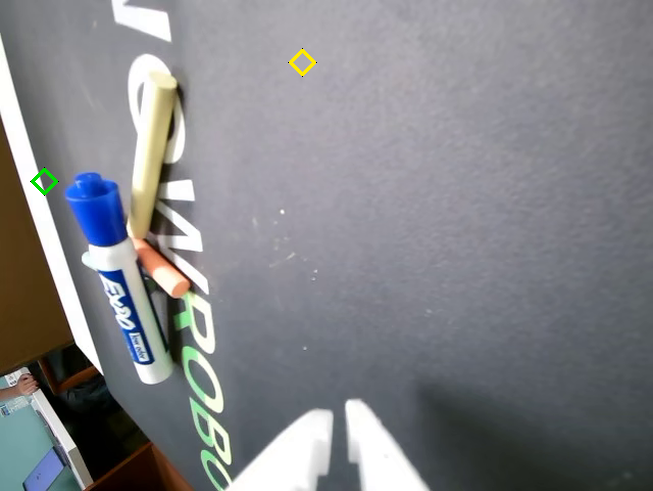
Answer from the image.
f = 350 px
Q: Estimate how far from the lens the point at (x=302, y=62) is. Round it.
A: 8 cm.
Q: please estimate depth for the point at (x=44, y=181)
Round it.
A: 26 cm.
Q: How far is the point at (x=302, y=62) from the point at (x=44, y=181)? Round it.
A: 27 cm.
